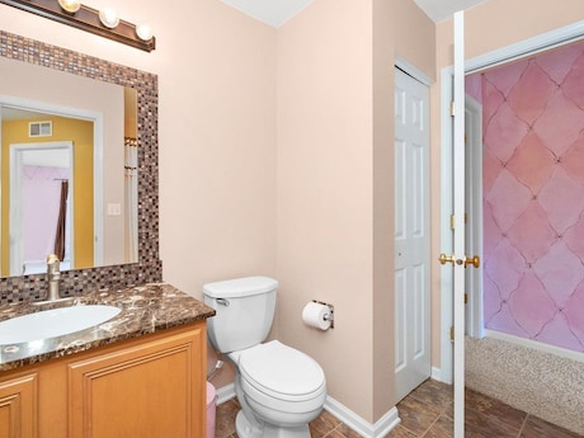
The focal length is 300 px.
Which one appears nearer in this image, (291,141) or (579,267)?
(291,141)

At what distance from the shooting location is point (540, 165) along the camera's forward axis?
112 inches

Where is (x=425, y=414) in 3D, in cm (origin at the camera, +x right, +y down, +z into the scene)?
(76, 115, 190)

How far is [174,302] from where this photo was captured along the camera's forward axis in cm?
119

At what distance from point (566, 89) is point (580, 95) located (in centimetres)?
11

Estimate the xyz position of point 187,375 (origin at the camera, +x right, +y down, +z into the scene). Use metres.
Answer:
(-0.39, 0.57, 1.06)

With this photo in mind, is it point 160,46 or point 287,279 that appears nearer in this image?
point 160,46

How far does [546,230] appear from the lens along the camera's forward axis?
9.38 feet

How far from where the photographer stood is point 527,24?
193 centimetres

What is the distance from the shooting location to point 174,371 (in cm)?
102

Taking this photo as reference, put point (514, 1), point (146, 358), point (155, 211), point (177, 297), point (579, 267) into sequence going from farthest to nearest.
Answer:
point (579, 267) → point (514, 1) → point (155, 211) → point (177, 297) → point (146, 358)

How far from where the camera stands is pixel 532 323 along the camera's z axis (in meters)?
2.92

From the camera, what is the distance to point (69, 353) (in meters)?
0.77

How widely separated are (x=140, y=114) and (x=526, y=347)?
357cm

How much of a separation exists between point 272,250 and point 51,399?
4.91ft

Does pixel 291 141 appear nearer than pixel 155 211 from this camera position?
No

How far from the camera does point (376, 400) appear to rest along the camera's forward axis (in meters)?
1.67

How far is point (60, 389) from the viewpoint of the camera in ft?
2.54

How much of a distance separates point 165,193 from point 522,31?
228cm

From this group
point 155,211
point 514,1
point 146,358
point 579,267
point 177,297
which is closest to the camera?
point 146,358

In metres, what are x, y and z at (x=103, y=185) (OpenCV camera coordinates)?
(-0.92, -0.16, 1.34)

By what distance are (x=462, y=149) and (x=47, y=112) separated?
1.89 metres

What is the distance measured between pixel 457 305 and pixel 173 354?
4.14ft
